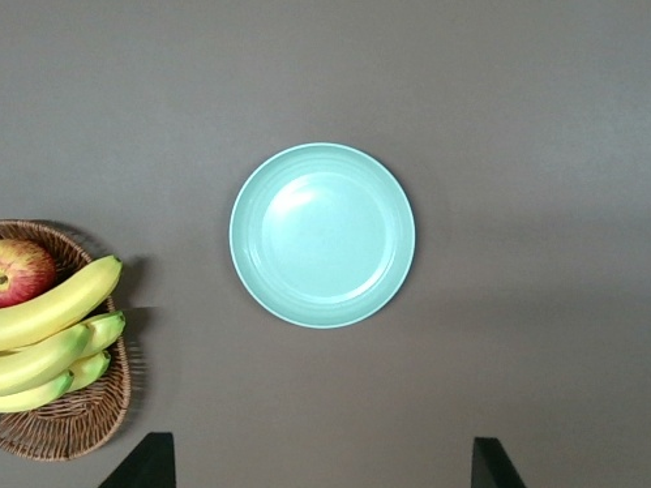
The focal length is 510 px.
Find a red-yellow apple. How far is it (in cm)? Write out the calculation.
Position in the image: (8, 272)
Edges: (1, 240), (21, 302)
Size in pixels = √((21 - 1)² + (302 - 240)²) = 65 px
True size ≈ 6.5 cm
Distance from the camera = focal length × true size / size in pixels = 510 × 6.5 / 65 = 51.0 cm
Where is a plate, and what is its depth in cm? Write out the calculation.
Position in the image: (321, 217)
Edges: (322, 142), (322, 328)
Size in pixels = 328 - 142 = 186 px
True size ≈ 20.0 cm
Distance from the camera = focal length × true size / size in pixels = 510 × 20.0 / 186 = 54.8 cm
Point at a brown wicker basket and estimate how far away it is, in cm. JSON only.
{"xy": [75, 424], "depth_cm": 59.5}
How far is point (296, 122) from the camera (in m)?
0.546
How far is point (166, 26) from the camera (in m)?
0.531
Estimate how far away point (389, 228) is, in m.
0.557
